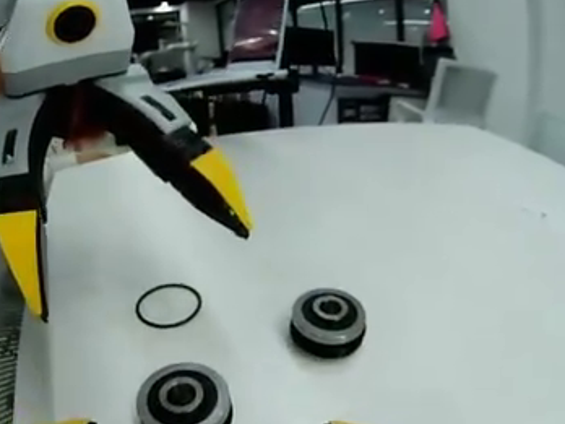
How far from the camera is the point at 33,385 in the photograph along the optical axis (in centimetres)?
13.2

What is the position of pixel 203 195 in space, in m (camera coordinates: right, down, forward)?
(-0.042, -0.009, 0.180)

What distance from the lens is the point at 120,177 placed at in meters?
0.432

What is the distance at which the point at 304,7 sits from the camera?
13.413 ft

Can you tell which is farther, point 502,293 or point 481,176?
point 481,176

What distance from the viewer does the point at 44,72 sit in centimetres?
14.3

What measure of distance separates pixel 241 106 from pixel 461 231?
2.540 m

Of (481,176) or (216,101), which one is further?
(216,101)

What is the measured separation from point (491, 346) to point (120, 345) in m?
0.233

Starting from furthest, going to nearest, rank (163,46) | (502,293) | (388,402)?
1. (163,46)
2. (502,293)
3. (388,402)

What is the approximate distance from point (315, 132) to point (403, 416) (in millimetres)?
587

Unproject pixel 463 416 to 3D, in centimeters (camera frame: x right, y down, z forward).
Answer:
(10.1, 9.9, 13.9)

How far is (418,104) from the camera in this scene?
1927 mm

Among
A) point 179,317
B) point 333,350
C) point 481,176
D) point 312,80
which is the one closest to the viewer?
point 333,350

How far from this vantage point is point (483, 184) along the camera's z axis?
0.467 m

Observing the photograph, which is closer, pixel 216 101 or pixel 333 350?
pixel 333 350

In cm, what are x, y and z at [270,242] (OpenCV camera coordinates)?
(-1.0, 2.5, 28.2)

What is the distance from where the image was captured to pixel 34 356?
0.151 m

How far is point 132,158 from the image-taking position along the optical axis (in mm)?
518

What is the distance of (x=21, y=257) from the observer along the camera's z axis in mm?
111

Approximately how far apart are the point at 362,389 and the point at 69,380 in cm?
15.7

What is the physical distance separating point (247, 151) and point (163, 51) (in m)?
3.486

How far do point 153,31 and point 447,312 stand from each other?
12.682ft
